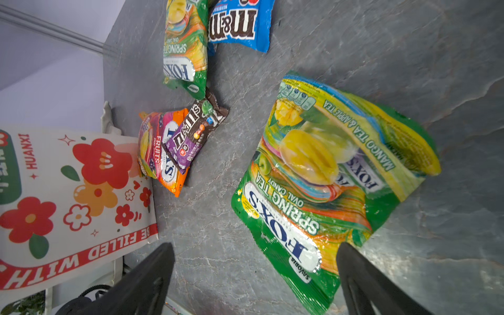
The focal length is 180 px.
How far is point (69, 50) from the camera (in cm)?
63.6
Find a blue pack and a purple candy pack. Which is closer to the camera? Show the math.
Blue pack: at (240, 19), depth ≈ 19.5 cm
Purple candy pack: at (205, 116), depth ≈ 24.6 cm
Compare the depths: 19.5 < 24.6
Closer to the camera: blue pack
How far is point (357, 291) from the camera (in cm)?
8.0
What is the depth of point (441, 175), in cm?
11.8
